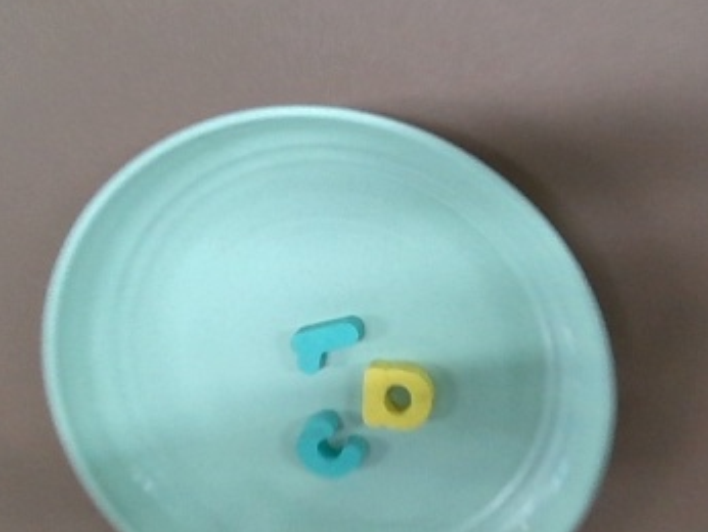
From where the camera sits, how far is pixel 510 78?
25.5cm

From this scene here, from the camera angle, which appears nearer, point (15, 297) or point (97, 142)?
point (97, 142)

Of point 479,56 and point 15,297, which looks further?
point 15,297

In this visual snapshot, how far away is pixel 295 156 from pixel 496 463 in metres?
0.13

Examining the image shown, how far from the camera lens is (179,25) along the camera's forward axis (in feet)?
0.89

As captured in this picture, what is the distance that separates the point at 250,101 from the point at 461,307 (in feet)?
0.33

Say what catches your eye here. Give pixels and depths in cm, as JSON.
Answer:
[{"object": "green plate", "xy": [170, 252], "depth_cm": 28.4}]

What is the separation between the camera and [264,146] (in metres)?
0.26

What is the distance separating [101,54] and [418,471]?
0.602 ft

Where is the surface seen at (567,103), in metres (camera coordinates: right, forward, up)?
(0.069, 0.254, 0.053)

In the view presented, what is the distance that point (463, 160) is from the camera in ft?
0.78

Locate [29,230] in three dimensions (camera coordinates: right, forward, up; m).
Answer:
(-0.117, 0.304, 0.013)

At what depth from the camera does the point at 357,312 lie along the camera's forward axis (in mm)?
281

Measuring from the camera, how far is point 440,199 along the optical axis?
0.26m

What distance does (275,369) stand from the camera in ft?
0.96

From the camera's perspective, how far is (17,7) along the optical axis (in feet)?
0.92

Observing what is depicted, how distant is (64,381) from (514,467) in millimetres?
163
